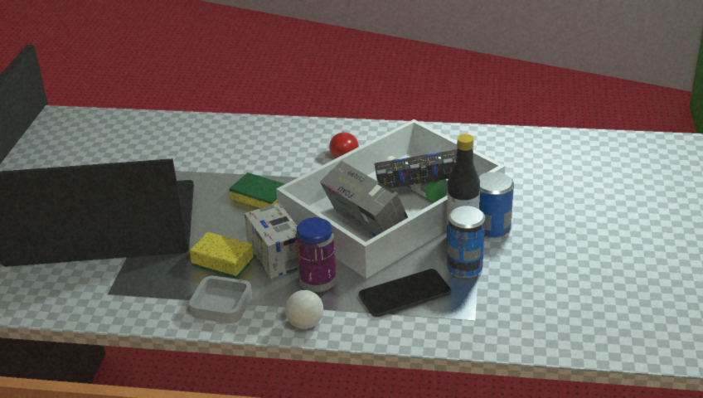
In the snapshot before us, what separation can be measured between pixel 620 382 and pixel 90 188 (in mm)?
983

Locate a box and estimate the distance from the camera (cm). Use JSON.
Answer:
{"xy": [415, 169], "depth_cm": 204.1}

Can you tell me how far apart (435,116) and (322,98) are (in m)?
0.477

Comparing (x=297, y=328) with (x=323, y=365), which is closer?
(x=297, y=328)

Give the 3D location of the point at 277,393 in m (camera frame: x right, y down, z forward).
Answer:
(-0.203, 0.533, 2.817)

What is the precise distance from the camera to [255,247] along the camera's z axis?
194.6 centimetres

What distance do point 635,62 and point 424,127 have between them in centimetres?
223.2

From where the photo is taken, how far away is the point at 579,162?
220.1cm

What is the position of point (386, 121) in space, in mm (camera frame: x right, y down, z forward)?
(81, -179, 2369)

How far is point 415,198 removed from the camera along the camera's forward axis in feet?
6.899

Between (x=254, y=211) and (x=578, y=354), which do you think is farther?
(x=254, y=211)

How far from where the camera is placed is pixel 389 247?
1909mm

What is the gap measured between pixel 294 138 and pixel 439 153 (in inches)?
15.61

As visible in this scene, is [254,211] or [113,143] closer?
[254,211]

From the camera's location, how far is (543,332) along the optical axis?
176.7 centimetres

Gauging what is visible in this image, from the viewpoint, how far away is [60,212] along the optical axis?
74.34 inches

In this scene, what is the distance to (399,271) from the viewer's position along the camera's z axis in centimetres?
191.5

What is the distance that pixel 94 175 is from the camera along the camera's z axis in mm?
1838

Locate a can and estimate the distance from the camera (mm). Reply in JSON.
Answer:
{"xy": [496, 203], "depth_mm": 1938}
